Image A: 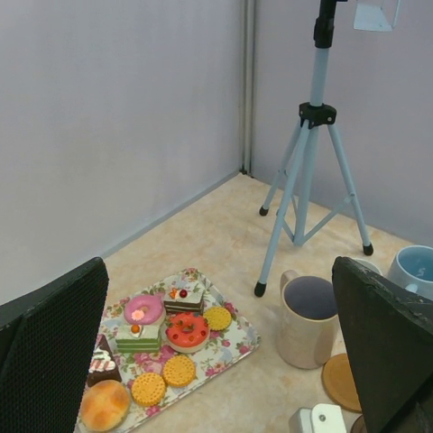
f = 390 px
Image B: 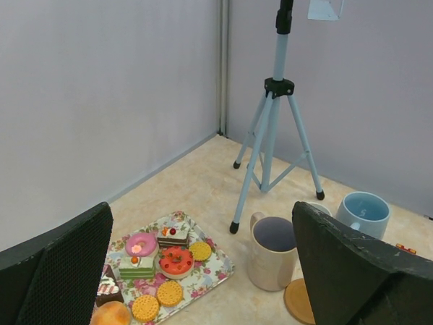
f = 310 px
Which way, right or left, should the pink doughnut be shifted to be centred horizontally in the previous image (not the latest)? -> right
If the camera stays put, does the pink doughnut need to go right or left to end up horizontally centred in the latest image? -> right
